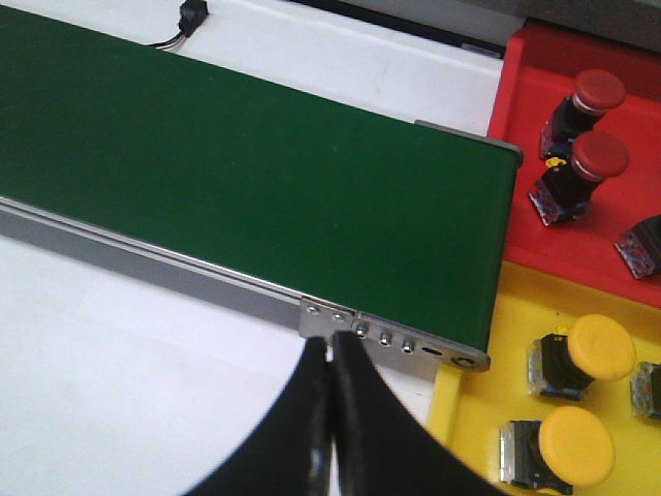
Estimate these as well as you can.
**Question:** how far sideways is the yellow button located at 576,448 from the tool tip
Round it.
**Answer:** right by 12 cm

**Question:** Along the approach vector, what's the offset from the TCP to the yellow tray located at 538,304? Round it.
**Answer:** 24 cm

**Question:** How much should the hand move in the plane normal to the approach direction to point right at the red button located at 600,88? Round it.
**Answer:** right by 20 cm; up by 4 cm

**Question:** How far laterally do the gripper fingers have to travel to be aligned with the yellow tray located at 538,304? Round it.
**Answer:** right by 15 cm

**Question:** What's the forward offset of the red button located at 600,88 from the fingertips along the tool axis? Round it.
**Answer:** 30 cm

